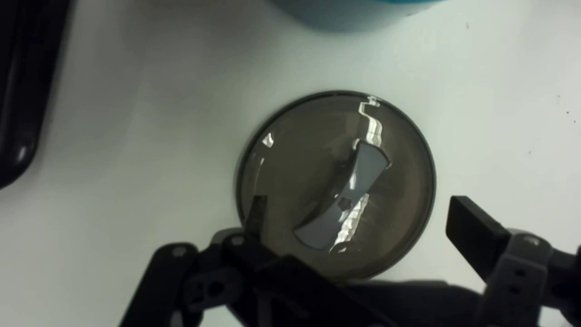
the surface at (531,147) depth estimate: 19.7 cm
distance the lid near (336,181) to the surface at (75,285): 16.2 cm
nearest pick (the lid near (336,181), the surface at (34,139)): the surface at (34,139)
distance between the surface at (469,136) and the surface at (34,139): 22.0 cm
